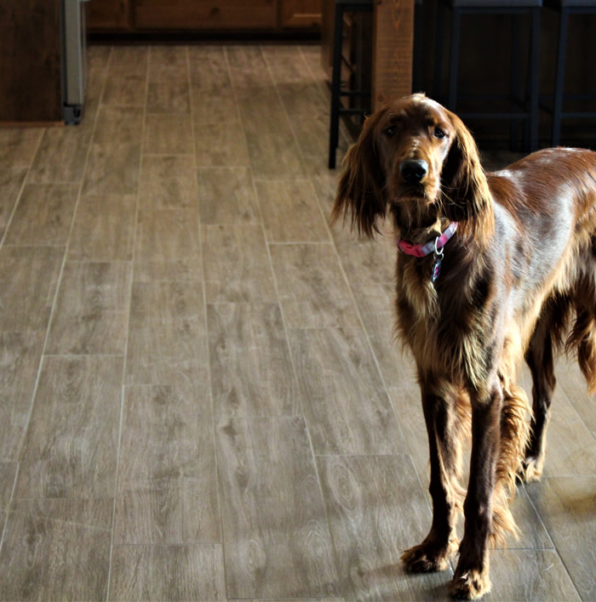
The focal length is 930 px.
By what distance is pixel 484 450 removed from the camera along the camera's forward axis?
1.68m

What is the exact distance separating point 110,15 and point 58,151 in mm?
2720

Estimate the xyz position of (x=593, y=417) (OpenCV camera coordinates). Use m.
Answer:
(0.75, 0.30, 2.34)

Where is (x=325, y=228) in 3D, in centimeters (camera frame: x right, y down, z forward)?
(10, -27, 349)

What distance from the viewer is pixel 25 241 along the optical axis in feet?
10.8

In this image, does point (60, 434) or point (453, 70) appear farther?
point (453, 70)

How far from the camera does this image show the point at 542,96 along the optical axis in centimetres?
458

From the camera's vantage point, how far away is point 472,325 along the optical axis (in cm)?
162

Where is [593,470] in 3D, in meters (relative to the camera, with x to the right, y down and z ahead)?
(0.68, 0.39, 2.12)

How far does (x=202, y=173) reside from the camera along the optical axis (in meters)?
4.06

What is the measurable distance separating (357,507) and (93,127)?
10.4 ft

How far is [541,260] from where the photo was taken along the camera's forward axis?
1.78 metres

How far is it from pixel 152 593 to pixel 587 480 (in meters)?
1.00

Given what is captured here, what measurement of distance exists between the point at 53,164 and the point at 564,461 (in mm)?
2768

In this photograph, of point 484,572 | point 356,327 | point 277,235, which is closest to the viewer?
point 484,572

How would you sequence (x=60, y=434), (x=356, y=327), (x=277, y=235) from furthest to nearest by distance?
1. (x=277, y=235)
2. (x=356, y=327)
3. (x=60, y=434)

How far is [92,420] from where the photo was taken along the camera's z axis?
2283mm

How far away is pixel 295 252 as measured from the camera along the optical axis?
327 cm

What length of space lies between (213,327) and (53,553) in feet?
3.43

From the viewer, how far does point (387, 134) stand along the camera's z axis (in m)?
1.54

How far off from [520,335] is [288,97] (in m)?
3.76

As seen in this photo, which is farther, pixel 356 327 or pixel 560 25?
pixel 560 25

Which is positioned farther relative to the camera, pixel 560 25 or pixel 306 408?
pixel 560 25
